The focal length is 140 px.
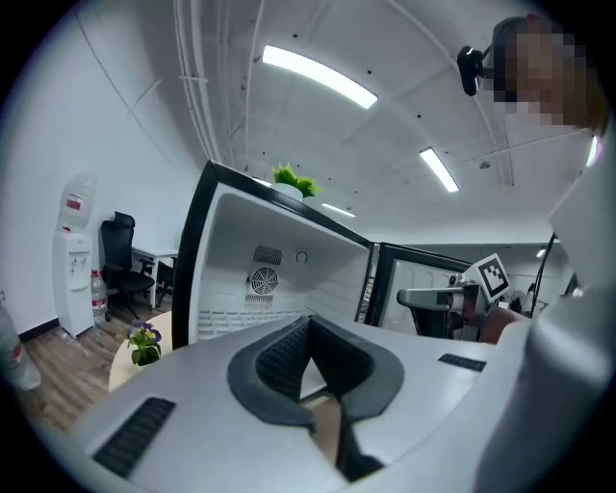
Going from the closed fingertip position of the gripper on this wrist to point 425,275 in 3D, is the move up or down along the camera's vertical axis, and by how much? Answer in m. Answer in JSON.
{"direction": "down", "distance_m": 0.030}

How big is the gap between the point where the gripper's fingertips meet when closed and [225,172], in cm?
18.4

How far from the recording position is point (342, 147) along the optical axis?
2803 mm

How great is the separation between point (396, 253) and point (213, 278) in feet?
1.545

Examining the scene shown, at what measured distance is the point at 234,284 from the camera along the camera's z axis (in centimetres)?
35.7

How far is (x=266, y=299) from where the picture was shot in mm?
421

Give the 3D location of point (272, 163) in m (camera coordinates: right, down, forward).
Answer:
(-1.019, -2.382, 3.804)

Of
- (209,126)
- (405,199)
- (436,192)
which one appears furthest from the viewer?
(405,199)

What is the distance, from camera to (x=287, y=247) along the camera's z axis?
45.5 cm

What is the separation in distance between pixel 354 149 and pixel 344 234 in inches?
131.97

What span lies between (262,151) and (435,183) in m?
4.451

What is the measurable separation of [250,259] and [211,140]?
280.1 centimetres

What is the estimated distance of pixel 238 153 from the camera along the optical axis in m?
3.376

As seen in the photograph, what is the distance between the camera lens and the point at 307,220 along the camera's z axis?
238mm

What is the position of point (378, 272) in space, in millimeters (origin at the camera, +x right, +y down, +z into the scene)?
(183, 70, 350)

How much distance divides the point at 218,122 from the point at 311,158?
2.265 m

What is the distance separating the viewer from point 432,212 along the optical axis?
124.77 inches

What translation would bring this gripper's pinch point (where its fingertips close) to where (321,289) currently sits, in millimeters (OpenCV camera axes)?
(38, 94, 360)

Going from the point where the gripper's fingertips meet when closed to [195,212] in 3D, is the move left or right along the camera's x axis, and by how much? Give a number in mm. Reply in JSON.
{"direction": "left", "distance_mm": 132}

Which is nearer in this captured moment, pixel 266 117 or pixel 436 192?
pixel 266 117

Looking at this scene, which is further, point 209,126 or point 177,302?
point 209,126

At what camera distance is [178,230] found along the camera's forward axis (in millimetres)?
2492

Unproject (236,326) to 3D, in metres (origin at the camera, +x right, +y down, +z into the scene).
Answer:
(-0.183, 0.209, 0.318)

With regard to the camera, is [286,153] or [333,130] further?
[286,153]

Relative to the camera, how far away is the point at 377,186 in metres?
3.765

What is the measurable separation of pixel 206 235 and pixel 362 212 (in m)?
5.648

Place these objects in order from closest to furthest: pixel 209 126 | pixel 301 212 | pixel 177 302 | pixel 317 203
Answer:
pixel 177 302
pixel 301 212
pixel 209 126
pixel 317 203
